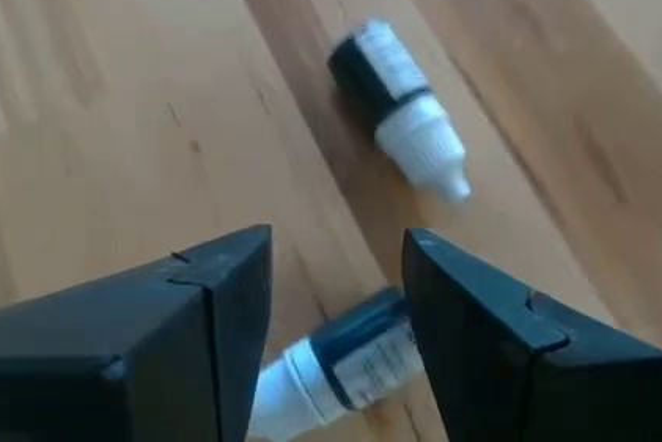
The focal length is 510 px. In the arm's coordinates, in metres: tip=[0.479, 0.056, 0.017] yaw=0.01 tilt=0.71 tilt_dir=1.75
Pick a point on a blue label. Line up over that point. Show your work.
Blue label: at (353, 351)
Where the gripper would land: (349, 263)
Gap right in the image ≈ 0.001 m
Gap up in the image ≈ -0.021 m
Image right, in the arm's axes = (cos(yaw), sin(yaw)) = (cos(0.01), sin(0.01)) = (1.000, 0.010)
Image up, in the arm's axes = (-sin(yaw), cos(yaw)) = (-0.010, 1.000)
Move = gap right · image right + gap up · image up = 0.001 · (1.000, 0.010) + (-0.021) · (-0.010, 1.000) = (0.001, -0.021) m
Goal = tip + move = (0.479, 0.056) + (0.001, -0.021) = (0.480, 0.035) m
Distance to move = √(0.001² + (-0.021)²) = 0.021 m
Lined up before moving (within 0.02 m)? 0.021 ≥ 0.02, so no
